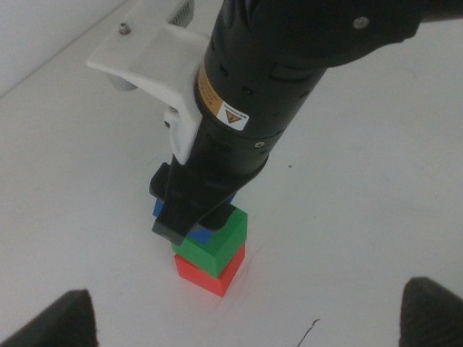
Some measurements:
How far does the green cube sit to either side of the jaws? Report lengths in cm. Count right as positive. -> -2.6
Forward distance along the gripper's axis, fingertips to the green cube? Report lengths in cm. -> 27.7
